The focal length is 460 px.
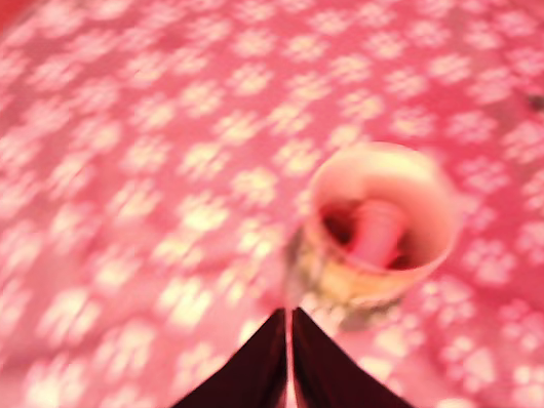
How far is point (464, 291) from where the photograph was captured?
309 mm

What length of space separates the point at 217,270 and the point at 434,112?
223 millimetres

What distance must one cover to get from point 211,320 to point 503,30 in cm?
37.0

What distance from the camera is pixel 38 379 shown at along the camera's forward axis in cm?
27.1

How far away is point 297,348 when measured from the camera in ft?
0.34

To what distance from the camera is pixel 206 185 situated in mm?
344

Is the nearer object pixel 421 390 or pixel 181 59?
pixel 421 390

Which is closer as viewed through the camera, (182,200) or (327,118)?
(182,200)

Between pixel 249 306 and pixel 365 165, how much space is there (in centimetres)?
11.5

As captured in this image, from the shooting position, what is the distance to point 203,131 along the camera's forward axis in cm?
36.8

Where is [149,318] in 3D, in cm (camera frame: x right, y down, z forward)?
(-7.8, 7.3, 29.1)

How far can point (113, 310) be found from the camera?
11.54 inches

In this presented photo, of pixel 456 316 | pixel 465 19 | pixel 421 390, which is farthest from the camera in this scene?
pixel 465 19

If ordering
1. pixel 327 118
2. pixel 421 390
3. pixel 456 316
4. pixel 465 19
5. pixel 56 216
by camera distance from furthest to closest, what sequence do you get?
1. pixel 465 19
2. pixel 327 118
3. pixel 56 216
4. pixel 456 316
5. pixel 421 390

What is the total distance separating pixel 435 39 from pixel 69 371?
39.6 cm

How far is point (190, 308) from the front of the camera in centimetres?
29.5

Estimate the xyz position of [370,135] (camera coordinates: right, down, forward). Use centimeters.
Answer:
(7.8, -5.4, 37.2)

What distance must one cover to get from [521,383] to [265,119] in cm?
25.7

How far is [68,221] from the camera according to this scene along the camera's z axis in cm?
32.2

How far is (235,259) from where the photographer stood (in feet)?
1.03

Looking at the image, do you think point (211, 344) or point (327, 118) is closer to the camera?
point (211, 344)

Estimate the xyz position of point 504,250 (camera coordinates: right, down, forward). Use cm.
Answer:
(16.2, 3.3, 32.5)

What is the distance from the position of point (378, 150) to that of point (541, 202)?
0.502 feet
